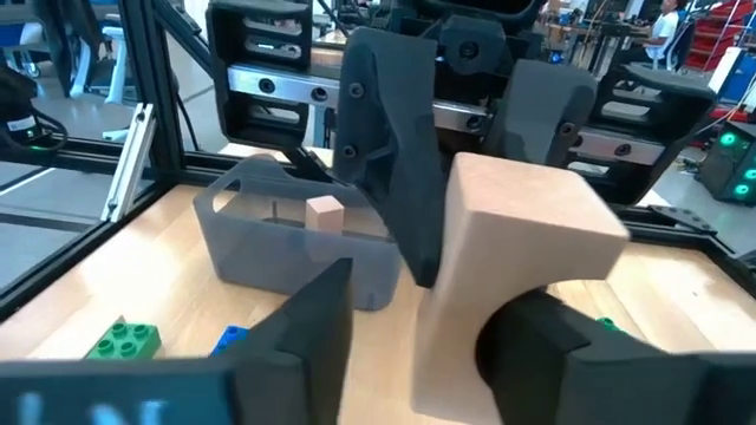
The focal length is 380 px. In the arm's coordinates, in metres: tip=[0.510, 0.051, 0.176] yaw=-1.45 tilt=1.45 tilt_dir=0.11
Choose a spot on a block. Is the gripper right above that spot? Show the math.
Block: at (520, 249)
Where the gripper would land: (414, 274)
Offset right in the picture ≈ 0.015 m
Offset up in the picture ≈ -0.025 m (measured parallel to the ground, though from here the point appears above the landing spot)
Picture right, in the arm's axes = (cos(yaw), sin(yaw)) = (cos(-1.45), sin(-1.45)) = (0.121, -0.993)
Picture up, in the arm's axes = (-sin(yaw), cos(yaw)) = (0.993, 0.121)
Move = offset right · picture right + offset up · picture up = 0.015 · (0.121, -0.993) + (-0.025) · (0.993, 0.121) = (-0.023, -0.018) m
Goal = tip + move = (0.510, 0.051) + (-0.023, -0.018) = (0.487, 0.033) m
Distance to move = √((-0.023)² + (-0.018)²) = 0.029 m
Lined up (within 0.02 m)? 0.029 ≥ 0.02, so no
